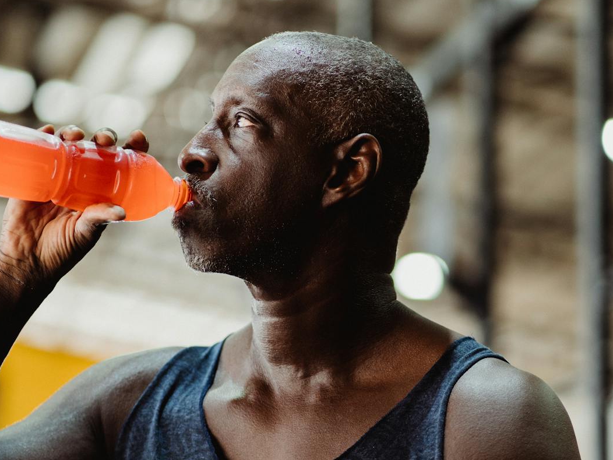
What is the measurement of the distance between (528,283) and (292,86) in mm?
15777

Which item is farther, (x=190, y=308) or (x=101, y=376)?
(x=190, y=308)

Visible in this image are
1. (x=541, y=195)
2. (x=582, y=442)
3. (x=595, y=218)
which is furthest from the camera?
(x=541, y=195)

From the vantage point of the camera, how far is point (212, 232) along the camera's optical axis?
1.40 meters

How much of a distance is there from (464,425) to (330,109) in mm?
402

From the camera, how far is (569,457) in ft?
4.27

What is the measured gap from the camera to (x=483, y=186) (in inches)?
271

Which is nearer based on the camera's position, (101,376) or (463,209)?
(101,376)

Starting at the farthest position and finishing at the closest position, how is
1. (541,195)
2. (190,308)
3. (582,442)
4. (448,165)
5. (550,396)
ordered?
(190,308) → (541,195) → (582,442) → (448,165) → (550,396)

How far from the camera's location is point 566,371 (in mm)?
19210

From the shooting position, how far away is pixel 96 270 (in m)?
18.2

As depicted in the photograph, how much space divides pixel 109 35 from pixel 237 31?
1.54 m

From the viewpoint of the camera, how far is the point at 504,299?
17.1m

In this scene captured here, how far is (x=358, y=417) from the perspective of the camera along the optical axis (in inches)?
54.4

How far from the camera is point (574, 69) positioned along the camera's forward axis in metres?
12.0

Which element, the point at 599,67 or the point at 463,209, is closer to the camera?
the point at 599,67

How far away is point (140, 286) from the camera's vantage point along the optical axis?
1869 centimetres

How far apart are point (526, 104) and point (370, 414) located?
454 inches

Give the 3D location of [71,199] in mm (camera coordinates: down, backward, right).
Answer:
(-35, -1436, -271)

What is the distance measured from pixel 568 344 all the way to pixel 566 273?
86.7 inches

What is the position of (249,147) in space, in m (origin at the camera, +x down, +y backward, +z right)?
(-0.09, -1.42, -0.07)

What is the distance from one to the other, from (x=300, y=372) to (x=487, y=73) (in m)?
5.65

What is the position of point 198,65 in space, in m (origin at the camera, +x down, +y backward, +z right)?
(-1.67, -12.67, -1.09)
